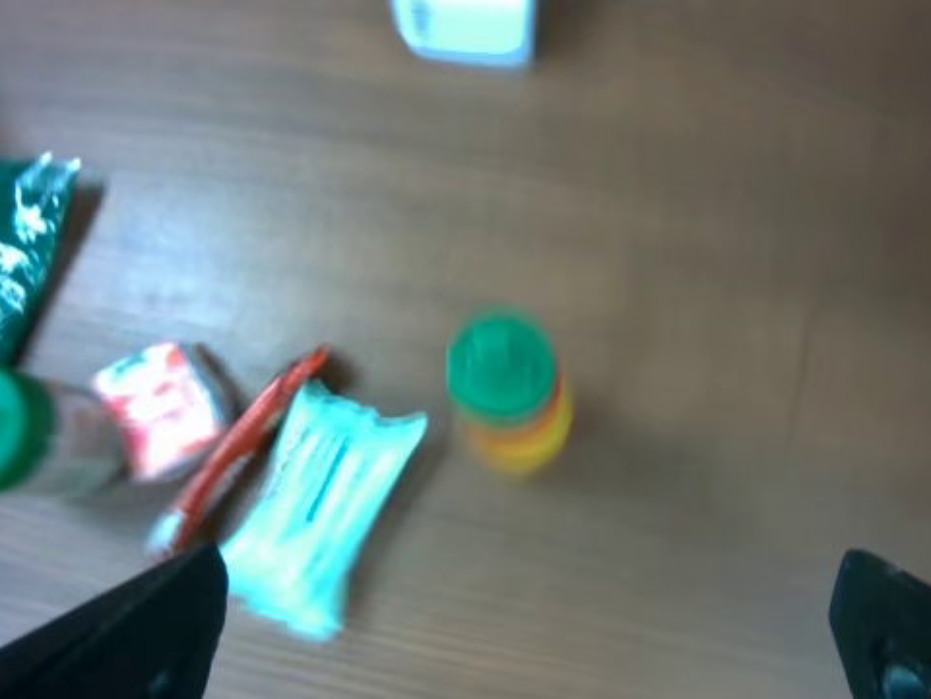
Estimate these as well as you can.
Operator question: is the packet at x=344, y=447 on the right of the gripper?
No.
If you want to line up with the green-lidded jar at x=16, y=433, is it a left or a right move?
Left.
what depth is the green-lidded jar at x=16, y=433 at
30.1 centimetres.
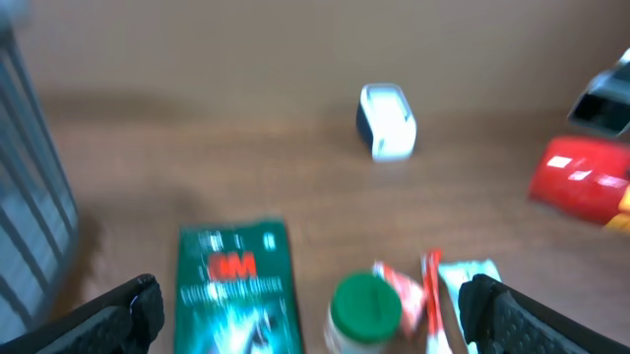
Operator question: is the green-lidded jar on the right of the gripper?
Yes.
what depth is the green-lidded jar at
29.6 centimetres.
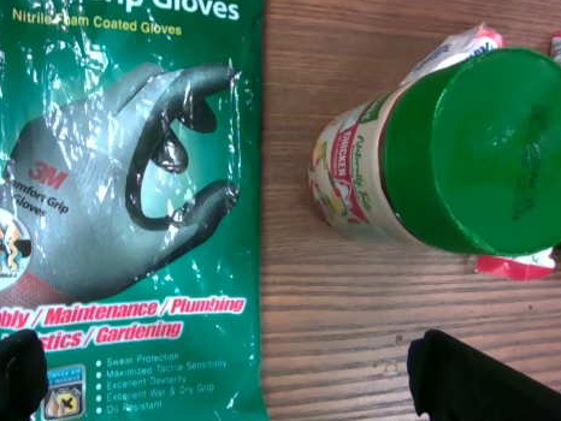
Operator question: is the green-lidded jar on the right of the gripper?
Yes.
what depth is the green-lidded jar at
11.8 centimetres.
